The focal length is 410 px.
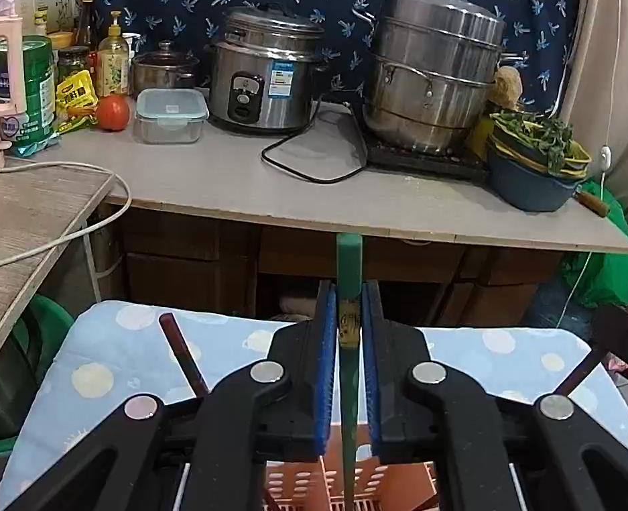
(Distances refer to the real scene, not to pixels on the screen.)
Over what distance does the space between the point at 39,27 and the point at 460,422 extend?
0.962 meters

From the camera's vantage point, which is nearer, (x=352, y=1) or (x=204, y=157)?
(x=204, y=157)

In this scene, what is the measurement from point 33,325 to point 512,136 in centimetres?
94.3

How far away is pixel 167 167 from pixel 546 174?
71.4 centimetres

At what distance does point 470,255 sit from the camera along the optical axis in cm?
85.6

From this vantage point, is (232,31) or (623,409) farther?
(232,31)

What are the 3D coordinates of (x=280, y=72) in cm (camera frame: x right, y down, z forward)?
(-7.3, -36.9, 78.1)

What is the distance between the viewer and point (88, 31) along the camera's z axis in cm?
80.6

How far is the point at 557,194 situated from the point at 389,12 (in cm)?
51.2

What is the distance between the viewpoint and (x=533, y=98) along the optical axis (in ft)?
3.221

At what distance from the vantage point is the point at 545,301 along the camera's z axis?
1.003 m

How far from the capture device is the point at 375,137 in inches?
33.41

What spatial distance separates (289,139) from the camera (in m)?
0.876

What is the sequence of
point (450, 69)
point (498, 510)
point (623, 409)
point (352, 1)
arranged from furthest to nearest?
point (352, 1) > point (450, 69) > point (623, 409) > point (498, 510)

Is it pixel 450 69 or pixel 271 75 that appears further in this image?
pixel 271 75

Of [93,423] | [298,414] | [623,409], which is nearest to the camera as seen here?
[298,414]

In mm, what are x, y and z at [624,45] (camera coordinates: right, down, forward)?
(894, -564, 816)

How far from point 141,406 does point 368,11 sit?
43.91 inches

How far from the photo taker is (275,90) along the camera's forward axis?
2.629 ft

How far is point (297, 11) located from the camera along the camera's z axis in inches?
37.34

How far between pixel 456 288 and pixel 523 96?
0.585 metres

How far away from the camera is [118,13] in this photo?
77.3 cm

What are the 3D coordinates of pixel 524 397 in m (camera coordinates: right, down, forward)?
(0.240, 0.177, 0.422)
